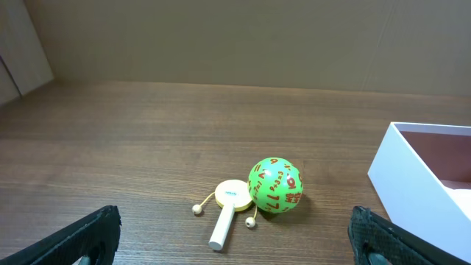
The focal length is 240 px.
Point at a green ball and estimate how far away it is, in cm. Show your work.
Pixel: (275, 179)
Opposite edges: (275, 157), (275, 212)
Apparent span = 212 − 157 = 55 px
Physical span ≈ 6.1 cm
Distance = focal length × physical span ÷ apparent span = 240 × 6.1 ÷ 55 = 26.6 cm
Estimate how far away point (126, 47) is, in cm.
59.3
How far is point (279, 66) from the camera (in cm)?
59.0
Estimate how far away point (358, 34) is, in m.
0.533
